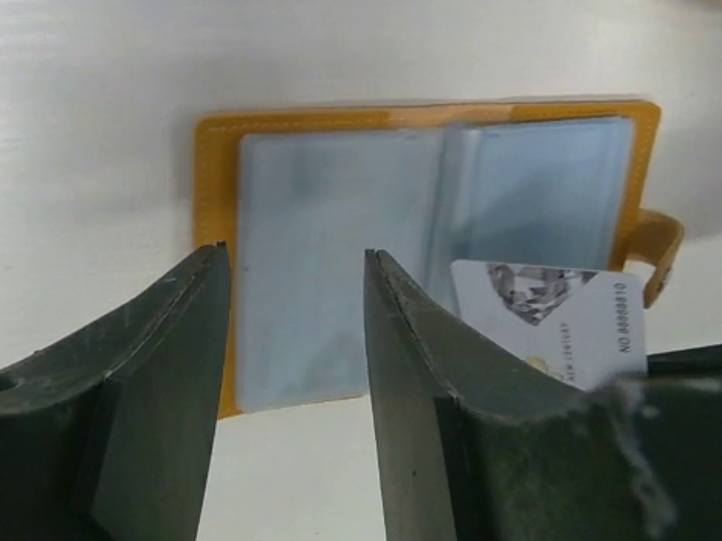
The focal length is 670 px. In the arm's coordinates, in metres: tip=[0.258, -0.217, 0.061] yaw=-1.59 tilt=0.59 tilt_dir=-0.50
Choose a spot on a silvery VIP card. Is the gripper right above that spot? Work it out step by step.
Silvery VIP card: pixel (558, 317)
Where the gripper would land: (251, 177)
Error right in the image ≈ 0.083 m
Error up in the image ≈ -0.039 m
Image right, in the arm's axes = (cos(yaw), sin(yaw)) = (cos(-1.59), sin(-1.59)) = (-0.019, -1.000)
Image up, in the arm's axes = (-sin(yaw), cos(yaw)) = (1.000, -0.019)
Move = error right × image right + error up × image up = 0.083 × (-0.019, -1.000) + (-0.039) × (1.000, -0.019) = (-0.041, -0.082) m
New position = tip + move = (0.258, -0.217) + (-0.041, -0.082) = (0.217, -0.299) m
Distance to move = √((-0.041)² + (-0.082)²) = 0.092 m
Lined up (within 0.02 m)? 0.092 ≥ 0.02, so no
